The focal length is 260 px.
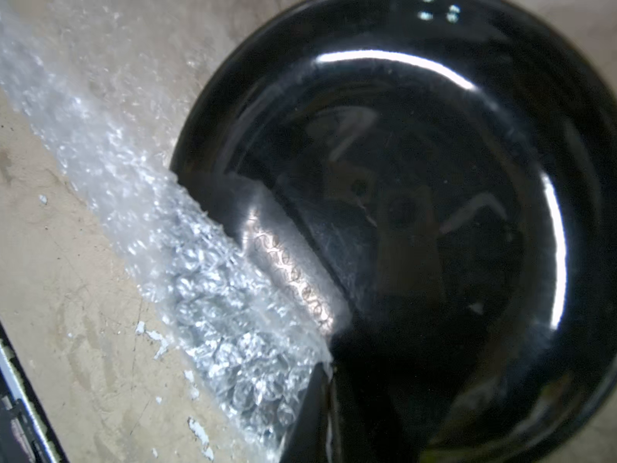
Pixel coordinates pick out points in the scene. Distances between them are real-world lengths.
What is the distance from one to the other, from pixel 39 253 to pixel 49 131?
6.8 cm

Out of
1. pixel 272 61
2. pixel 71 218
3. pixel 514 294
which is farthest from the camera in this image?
pixel 71 218

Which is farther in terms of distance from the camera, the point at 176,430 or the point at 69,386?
the point at 69,386

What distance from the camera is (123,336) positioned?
147mm

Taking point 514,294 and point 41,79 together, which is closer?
point 514,294

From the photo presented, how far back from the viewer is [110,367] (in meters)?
0.152

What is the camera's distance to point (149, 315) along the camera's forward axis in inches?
5.53

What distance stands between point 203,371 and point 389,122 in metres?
0.131

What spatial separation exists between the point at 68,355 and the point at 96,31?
172 millimetres

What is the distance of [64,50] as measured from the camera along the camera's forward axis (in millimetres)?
157

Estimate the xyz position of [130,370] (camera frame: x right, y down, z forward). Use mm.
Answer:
(-95, 70, 146)

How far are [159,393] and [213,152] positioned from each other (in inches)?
4.64

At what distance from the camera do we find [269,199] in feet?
0.369

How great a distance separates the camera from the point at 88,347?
157 millimetres

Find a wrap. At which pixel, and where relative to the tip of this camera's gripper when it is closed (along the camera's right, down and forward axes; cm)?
[206,288], offset (-5.3, -2.7, 2.5)

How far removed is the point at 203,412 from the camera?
13.0 cm

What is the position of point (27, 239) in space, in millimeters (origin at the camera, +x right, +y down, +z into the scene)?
(-174, 4, 173)

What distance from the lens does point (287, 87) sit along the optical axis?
106 millimetres
